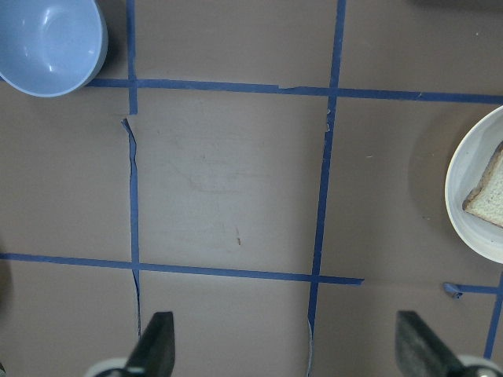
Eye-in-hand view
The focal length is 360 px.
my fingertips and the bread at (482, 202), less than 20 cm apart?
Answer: No
